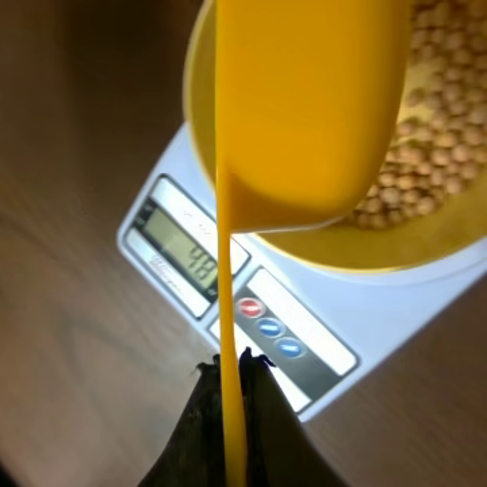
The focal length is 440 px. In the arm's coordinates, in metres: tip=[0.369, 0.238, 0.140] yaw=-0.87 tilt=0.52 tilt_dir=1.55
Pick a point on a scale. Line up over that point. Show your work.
Scale: pixel (328, 319)
Spot straight below the gripper: (328, 293)
Gap right in the image ≈ 0.000 m
Gap up in the image ≈ -0.014 m
Image right, in the arm's axes = (cos(yaw), sin(yaw)) = (cos(-0.87), sin(-0.87)) = (0.645, -0.764)
Image up, in the arm's axes = (-sin(yaw), cos(yaw)) = (0.764, 0.645)
Move = gap right × image right + gap up × image up = 0.000 × (0.645, -0.764) + (-0.014) × (0.764, 0.645) = (-0.011, -0.009) m
Target = tip + move = (0.369, 0.238) + (-0.011, -0.009) = (0.358, 0.229) m
Length of the move = √((-0.011)² + (-0.009)²) = 0.014 m
Lined up before moving (within 0.02 m)? 0.014 < 0.02, so yes
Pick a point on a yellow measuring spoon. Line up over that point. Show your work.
Yellow measuring spoon: pixel (310, 53)
Spot straight below the gripper: (328, 293)
Gap right in the image ≈ 0.015 m (as if seen from straight overhead; perspective puts the point's pixel left of the landing spot)
Gap up in the image ≈ 0.074 m
Image right, in the arm's axes = (cos(yaw), sin(yaw)) = (cos(-0.87), sin(-0.87)) = (0.645, -0.764)
Image up, in the arm's axes = (-sin(yaw), cos(yaw)) = (0.764, 0.645)
Move = gap right × image right + gap up × image up = 0.015 × (0.645, -0.764) + 0.074 × (0.764, 0.645) = (0.066, 0.036) m
Target = tip + move = (0.369, 0.238) + (0.066, 0.036) = (0.435, 0.274) m
Length of the move = √(0.066² + 0.036²) = 0.075 m
Lined up before moving (within 0.02 m)? 0.075 ≥ 0.02, so no
